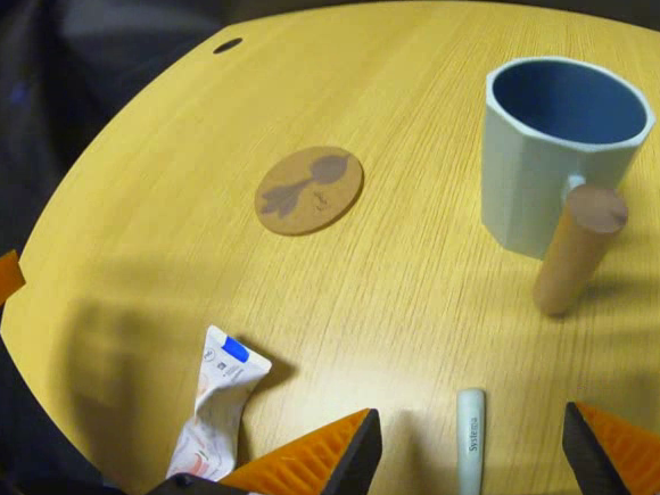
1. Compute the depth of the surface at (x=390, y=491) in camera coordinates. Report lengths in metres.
0.150 m.
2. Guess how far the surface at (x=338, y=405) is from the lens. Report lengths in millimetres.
184 mm.
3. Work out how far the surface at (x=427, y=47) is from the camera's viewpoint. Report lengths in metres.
0.348 m.
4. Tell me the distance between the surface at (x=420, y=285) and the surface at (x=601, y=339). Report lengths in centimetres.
10.9 cm.
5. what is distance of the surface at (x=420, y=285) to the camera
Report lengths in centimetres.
20.4 cm.
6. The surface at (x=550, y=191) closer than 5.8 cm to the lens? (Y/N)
N.
